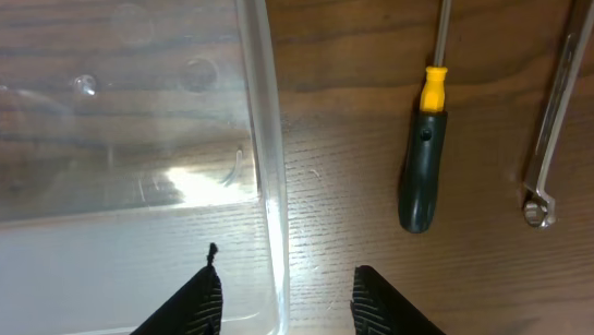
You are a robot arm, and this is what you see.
[request] Would turning the camera to the left make the chrome wrench at <540, 205> drift toward the edge of the frame?
[reply] yes
[request] If a vertical line is drawn on the image halfway between the black-and-yellow screwdriver at <417, 179> and the chrome wrench at <540, 205>, is the chrome wrench at <540, 205> to its left or right?
[reply] right
